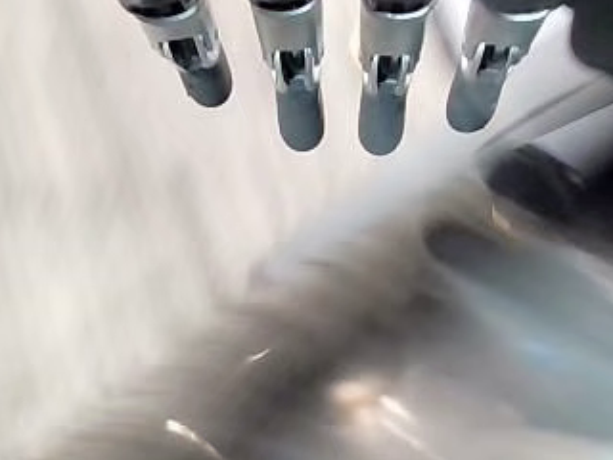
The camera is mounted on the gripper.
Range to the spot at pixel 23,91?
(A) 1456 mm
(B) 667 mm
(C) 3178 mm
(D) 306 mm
B
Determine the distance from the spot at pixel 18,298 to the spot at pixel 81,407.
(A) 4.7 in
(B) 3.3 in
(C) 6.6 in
A
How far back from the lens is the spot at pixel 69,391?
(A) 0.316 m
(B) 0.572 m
B
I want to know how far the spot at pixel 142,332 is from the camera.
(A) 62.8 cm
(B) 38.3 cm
A
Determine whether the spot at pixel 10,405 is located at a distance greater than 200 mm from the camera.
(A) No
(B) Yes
B
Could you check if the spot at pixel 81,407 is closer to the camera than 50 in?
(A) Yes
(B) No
A
